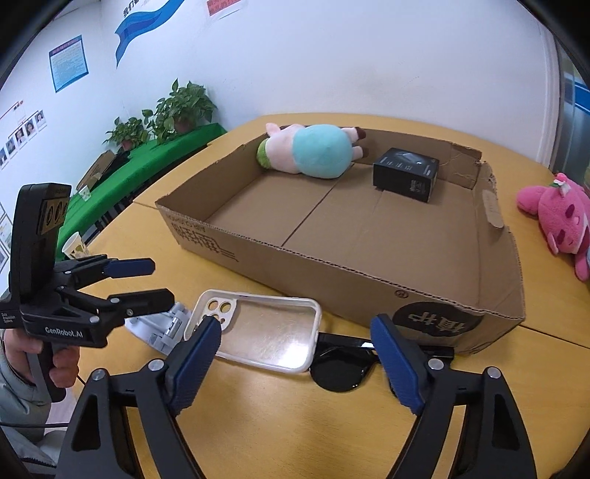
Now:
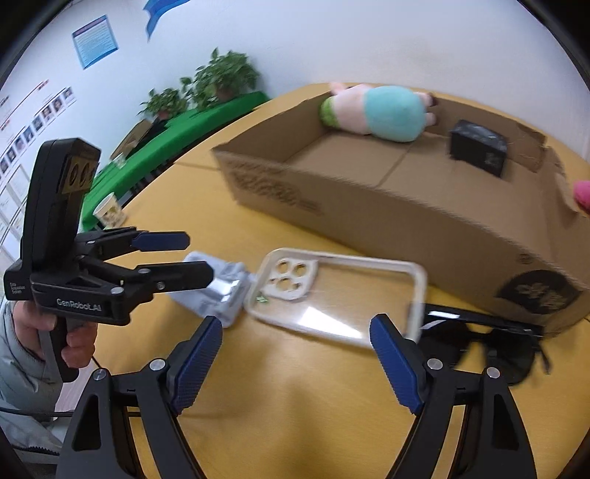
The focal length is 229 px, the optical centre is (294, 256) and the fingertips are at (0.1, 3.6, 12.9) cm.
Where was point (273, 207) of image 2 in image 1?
[206, 253]
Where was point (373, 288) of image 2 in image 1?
[283, 320]
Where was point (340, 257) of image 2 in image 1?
[254, 296]
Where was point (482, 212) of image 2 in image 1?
[398, 242]
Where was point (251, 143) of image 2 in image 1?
[189, 195]
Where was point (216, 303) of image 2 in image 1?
[161, 336]
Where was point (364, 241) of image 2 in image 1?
[274, 281]
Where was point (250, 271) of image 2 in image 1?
[187, 309]
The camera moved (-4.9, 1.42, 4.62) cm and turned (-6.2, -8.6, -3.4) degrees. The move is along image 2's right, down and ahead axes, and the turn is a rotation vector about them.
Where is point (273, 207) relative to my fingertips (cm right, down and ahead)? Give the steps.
Same point in image 1: (206, 253)
Lens distortion: too large to triangulate
Depth ~ 26.0 cm
Right of the camera ~ -2.5 cm
Down from the camera ~ -5.7 cm
From the fingertips = (right, down, depth) - fingertips = (-2.5, -5.7, 26.0) - (0.1, 3.6, 12.9) = (-2.6, -9.3, 13.1) cm
Would the fingertips close on that exact spot? no
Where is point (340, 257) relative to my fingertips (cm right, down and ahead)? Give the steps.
Same point in image 1: (254, 296)
Lens distortion: small
With the camera's turn undone = (254, 296) rotated by (6.2, 8.6, 3.4) degrees = (288, 269)
Disparity in x = 288 - 340 = -52 px
Pixels from centre = 288 - 294 = -6 px
Depth = (focal length * move right - pixels from centre * move ahead) / disparity = (229 * (-4.9) - (-6) * 4.62) / (-52) = (-1122.1 - (-27.72)) / (-52) = -1094.38 / (-52) = 21.0 cm
Right of the camera = (x - centre x) * depth / focal length = (340 - 294) * 21.0 / 229 = 4.2 cm
Down from the camera = (y - centre y) * depth / focal length = (257 - 256) * 21.0 / 229 = 0.1 cm
From the fingertips = (right, down, depth) - fingertips = (4.2, 0.1, 21.0) - (0.1, 3.6, 12.9) = (4.1, -3.5, 8.1) cm
Would the fingertips close on that exact spot? no
